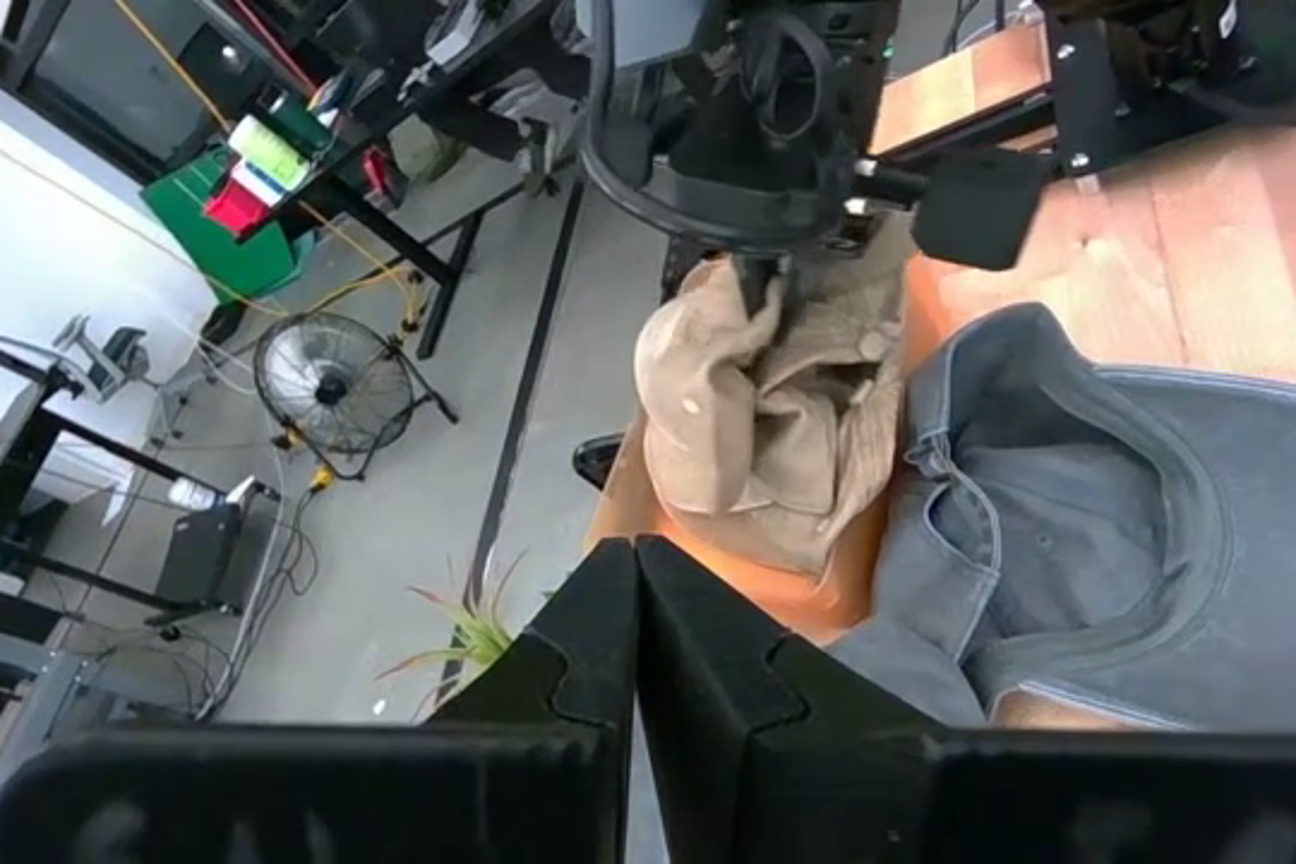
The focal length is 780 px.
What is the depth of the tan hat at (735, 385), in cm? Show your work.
Physical size ≈ 14.1 cm
Endpoints: (638, 378), (898, 399)
Size in the image = √((898 − 638)² + (399 − 378)²) = 261 px
Depth = focal length × physical size / size in the image = 780 × 14.1 / 261 = 42.1 cm
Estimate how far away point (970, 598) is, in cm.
37.7
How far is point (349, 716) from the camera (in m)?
2.278
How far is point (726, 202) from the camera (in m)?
0.274
